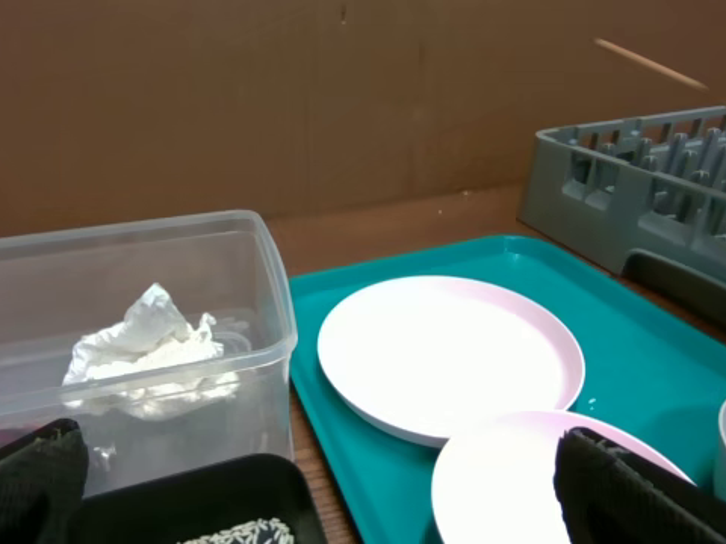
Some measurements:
the teal tray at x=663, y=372 lateral position vs fingertips = 243mm right
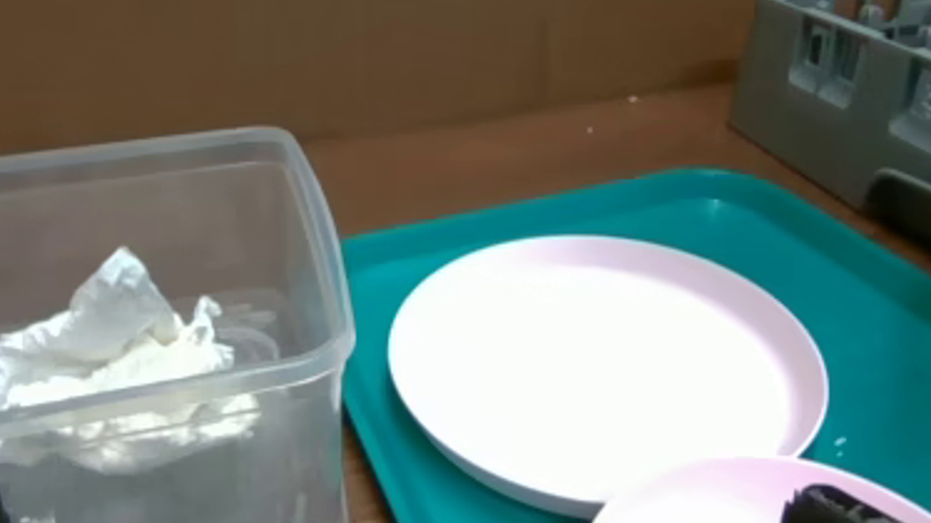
the larger plate at x=603, y=362 lateral position vs fingertips = 94mm right
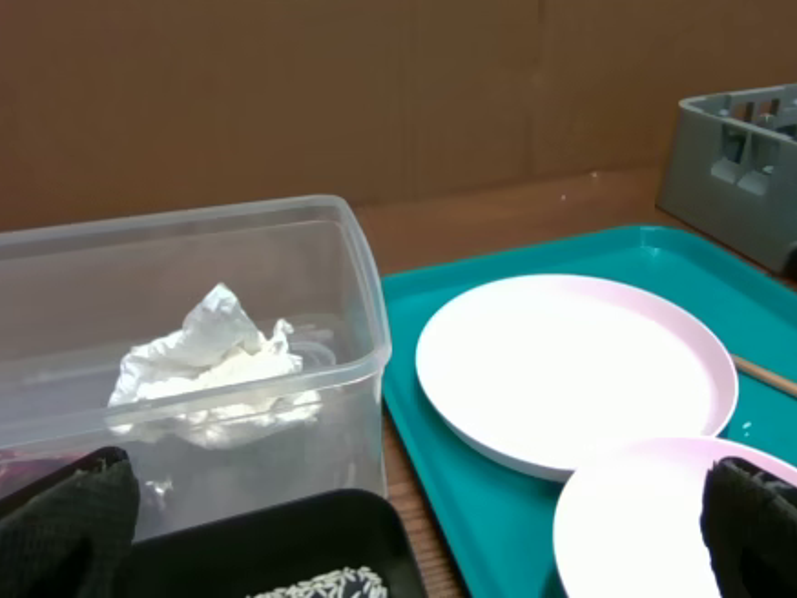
the teal tray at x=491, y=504 lateral position vs fingertips = 34mm right
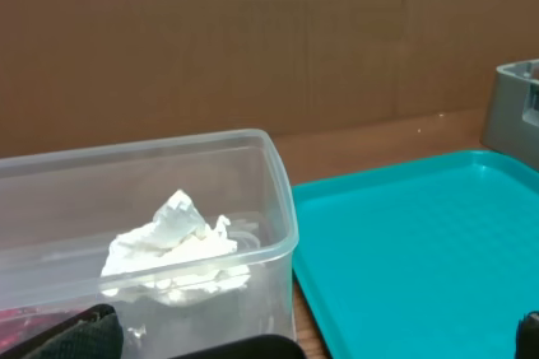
the teal tray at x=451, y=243 lateral position vs fingertips = 121mm right
